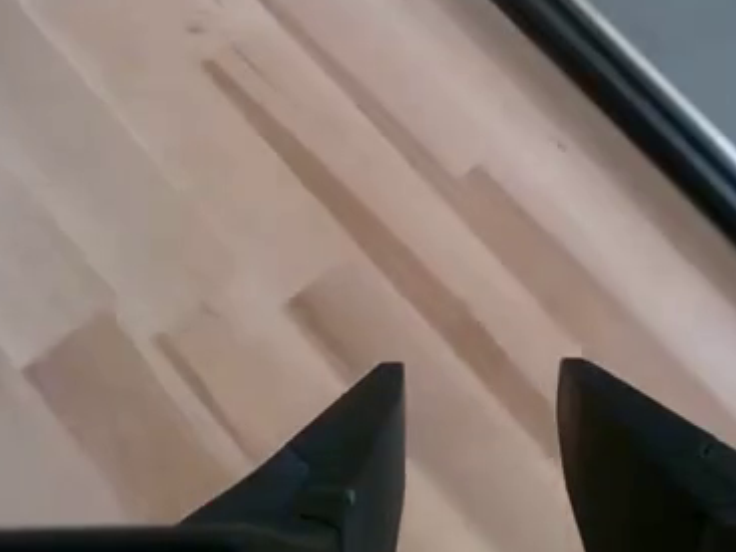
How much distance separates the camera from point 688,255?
0.986 ft

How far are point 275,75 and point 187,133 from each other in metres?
0.049

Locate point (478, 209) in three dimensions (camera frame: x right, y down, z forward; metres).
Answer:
(0.051, -0.030, 0.296)

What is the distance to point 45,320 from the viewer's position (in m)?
0.263

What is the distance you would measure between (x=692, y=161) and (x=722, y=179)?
1.6cm

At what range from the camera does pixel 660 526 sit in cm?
6.5

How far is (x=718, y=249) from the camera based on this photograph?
0.994ft

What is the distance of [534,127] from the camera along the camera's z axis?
0.312 metres

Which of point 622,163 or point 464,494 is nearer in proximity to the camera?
point 464,494

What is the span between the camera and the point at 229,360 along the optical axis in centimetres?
26.5

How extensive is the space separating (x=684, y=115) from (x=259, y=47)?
0.207 metres

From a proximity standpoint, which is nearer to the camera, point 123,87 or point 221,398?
point 221,398

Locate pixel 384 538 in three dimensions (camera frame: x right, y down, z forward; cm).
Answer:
(0.2, 3.3, 8.1)

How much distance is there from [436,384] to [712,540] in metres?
0.216

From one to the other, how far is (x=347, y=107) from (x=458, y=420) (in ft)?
0.494

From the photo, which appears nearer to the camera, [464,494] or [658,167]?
[464,494]

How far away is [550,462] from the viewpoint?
266 millimetres

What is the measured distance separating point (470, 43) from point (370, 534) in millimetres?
295

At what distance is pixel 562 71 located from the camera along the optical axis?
323mm

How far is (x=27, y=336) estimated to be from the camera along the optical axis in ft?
0.856

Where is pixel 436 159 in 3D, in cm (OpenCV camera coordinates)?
(3.2, -5.4, 30.1)
